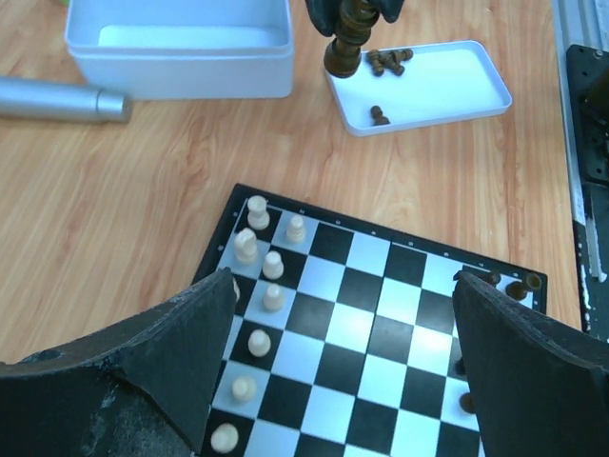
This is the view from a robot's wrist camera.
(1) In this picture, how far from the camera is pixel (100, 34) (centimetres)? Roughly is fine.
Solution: It's 44 centimetres away.
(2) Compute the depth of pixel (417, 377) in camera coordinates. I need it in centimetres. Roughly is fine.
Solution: I'd estimate 30 centimetres.
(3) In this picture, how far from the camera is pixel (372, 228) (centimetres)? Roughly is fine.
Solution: It's 35 centimetres away.
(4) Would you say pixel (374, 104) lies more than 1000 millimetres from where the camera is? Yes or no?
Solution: no
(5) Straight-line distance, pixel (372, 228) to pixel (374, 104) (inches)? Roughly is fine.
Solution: Roughly 6 inches.
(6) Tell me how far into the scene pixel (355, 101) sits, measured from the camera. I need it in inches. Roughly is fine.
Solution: Around 17 inches.
